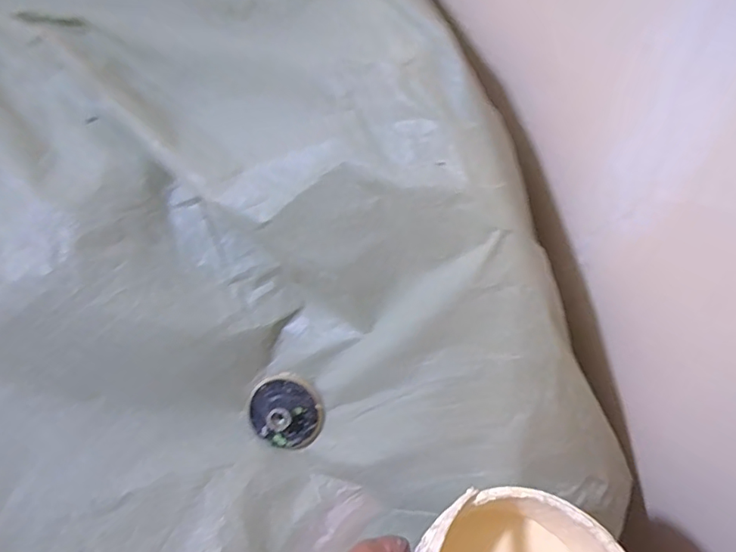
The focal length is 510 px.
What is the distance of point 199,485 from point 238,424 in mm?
78

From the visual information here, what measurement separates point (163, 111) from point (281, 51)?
0.15m

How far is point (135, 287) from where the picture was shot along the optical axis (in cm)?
54.3

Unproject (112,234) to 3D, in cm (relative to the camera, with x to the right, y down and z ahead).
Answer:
(-26.9, -4.3, 53.4)

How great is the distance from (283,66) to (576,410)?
47.1 cm

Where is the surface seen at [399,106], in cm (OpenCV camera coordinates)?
(3.0, -15.7, 47.2)

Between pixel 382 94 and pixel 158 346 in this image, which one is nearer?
pixel 382 94

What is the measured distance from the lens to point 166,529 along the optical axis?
1.851ft

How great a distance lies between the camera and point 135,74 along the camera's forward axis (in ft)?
1.90

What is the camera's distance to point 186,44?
0.59 m

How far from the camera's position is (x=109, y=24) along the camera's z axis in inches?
23.97

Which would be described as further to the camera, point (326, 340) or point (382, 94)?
point (326, 340)

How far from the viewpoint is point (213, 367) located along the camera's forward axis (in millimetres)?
590

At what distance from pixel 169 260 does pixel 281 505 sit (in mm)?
316

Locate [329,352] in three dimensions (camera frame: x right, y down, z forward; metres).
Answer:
(-0.046, 0.091, 0.601)

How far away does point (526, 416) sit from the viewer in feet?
1.68

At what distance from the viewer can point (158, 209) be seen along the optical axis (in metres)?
0.56

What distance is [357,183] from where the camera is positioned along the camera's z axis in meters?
0.48

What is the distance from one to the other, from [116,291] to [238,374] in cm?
16.5

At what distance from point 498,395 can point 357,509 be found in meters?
0.23
